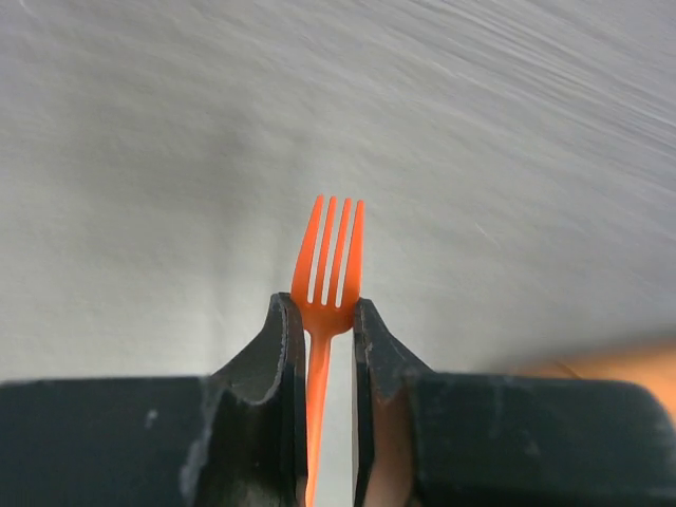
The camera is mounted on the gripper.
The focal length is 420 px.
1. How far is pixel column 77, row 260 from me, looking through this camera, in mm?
It's about 182mm away.
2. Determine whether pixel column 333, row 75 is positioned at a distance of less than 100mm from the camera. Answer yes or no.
No
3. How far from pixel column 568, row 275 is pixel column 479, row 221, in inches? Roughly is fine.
That's roughly 4in.
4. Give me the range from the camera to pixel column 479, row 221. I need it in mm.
Around 252mm.
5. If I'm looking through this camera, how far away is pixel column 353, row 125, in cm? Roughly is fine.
21cm or so.
